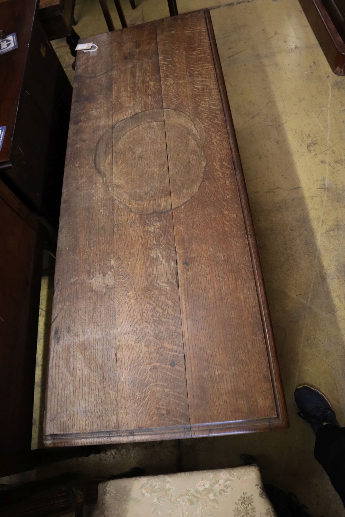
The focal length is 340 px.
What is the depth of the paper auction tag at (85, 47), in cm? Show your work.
Opposite edges: (75, 47), (91, 46)
True size ≈ 8.0 cm
Size in pixels = sqrt((91 - 75)^2 + (47 - 46)^2) = 16 px
Depth = focal length * true size / size in pixels = 340 * 8.0 / 16 = 170.0 cm
